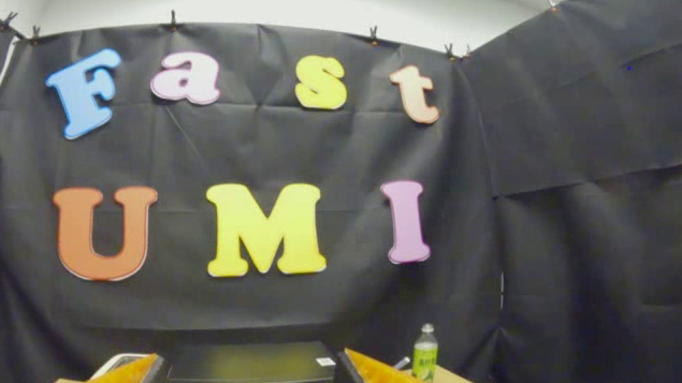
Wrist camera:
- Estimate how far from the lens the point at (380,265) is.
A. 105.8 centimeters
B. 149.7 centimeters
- A
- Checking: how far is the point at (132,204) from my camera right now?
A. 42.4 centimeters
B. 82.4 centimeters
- B
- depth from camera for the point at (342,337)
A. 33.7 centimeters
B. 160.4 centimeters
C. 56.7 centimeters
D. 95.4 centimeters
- D
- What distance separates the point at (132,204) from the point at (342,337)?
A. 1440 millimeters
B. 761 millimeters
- B
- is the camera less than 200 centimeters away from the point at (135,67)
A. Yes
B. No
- A
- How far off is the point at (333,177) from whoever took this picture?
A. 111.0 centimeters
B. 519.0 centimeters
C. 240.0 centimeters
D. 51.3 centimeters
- A
